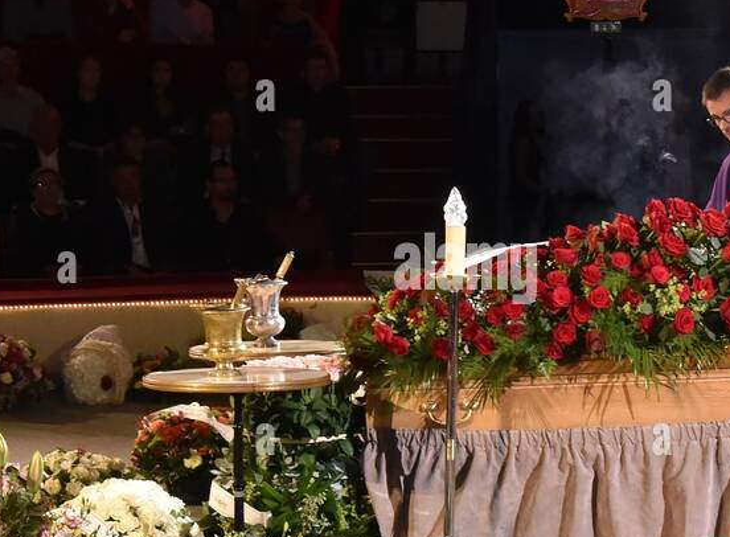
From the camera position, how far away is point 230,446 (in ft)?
26.8

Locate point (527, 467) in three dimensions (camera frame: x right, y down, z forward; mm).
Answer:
(560, 688, 6928)

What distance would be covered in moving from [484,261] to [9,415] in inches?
191

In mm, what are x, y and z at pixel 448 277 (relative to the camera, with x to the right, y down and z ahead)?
(268, 28, 6415)

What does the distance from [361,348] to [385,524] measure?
64cm

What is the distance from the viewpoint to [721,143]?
13.9 meters

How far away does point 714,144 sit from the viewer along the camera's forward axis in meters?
13.9

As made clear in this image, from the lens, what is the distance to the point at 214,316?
21.2 feet

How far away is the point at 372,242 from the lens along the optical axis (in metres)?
14.1

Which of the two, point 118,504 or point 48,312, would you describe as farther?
point 48,312

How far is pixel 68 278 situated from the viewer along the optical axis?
42.9ft

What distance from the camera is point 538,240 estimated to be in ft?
45.6

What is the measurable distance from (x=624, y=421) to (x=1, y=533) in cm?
225

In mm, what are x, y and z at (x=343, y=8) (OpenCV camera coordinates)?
(-160, -1941, 15141)

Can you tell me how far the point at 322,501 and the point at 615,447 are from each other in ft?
3.76

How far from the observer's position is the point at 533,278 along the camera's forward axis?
6.99 meters

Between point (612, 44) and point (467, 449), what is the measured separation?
7131 millimetres

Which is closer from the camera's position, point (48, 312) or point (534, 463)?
point (534, 463)

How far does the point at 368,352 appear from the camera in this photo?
722 cm

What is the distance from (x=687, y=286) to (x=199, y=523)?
1.95m
